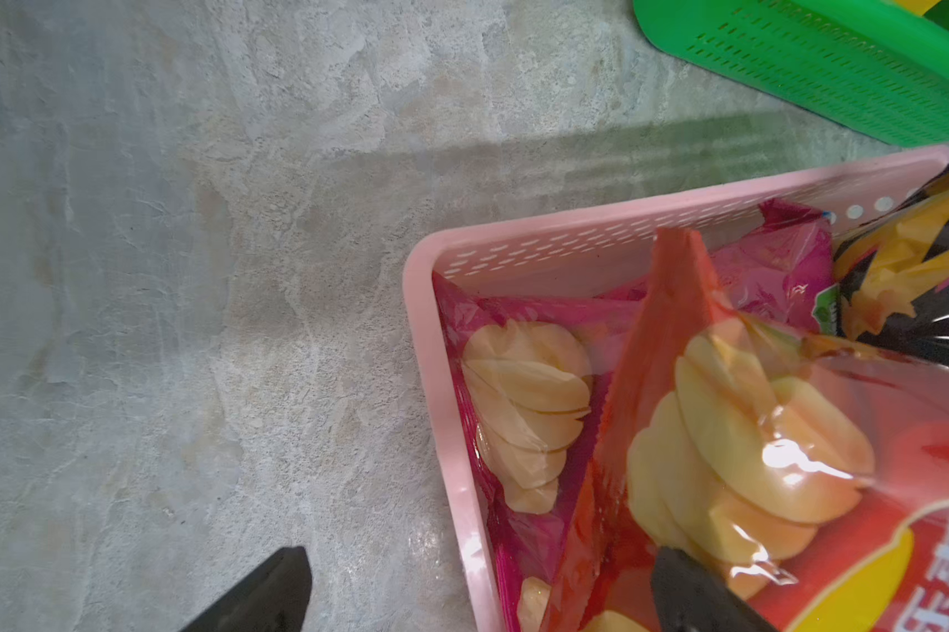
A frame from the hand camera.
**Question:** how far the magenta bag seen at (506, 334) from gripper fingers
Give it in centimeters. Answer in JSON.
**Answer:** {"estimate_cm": 7.8}

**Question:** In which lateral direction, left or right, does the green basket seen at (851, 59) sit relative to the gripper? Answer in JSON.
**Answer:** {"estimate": "right"}

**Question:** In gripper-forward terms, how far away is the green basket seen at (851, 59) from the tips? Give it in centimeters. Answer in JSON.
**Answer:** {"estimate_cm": 21.1}

